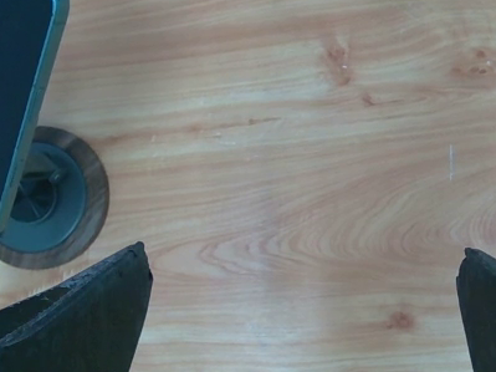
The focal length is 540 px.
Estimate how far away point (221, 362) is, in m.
0.339
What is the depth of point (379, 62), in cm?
34.8
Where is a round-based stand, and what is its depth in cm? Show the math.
Pixel: (59, 214)
Opposite edges: (33, 268), (83, 142)
Span in the image = √((83 - 33)² + (268 - 142)²) = 136 px
Real span ≈ 8.7 cm
Distance from the camera = focal length · real span / span in the image = 540 · 8.7 / 136 = 34.5 cm
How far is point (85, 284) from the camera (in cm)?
11.0
